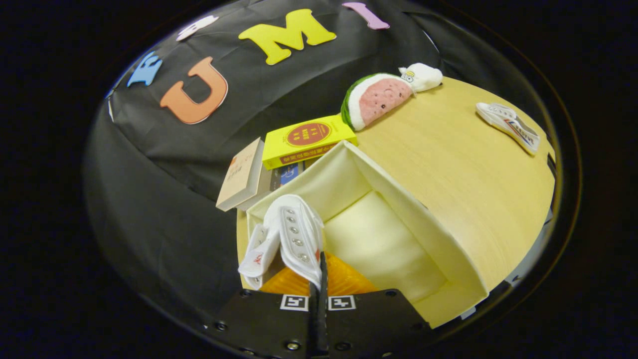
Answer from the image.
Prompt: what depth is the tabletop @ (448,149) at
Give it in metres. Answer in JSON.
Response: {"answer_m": 0.276}

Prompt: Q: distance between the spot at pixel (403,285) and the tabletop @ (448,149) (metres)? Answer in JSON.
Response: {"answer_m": 0.330}

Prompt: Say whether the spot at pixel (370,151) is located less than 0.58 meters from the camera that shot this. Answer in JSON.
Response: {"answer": true}

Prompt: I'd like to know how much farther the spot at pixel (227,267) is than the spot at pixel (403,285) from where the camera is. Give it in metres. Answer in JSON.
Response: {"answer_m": 0.437}

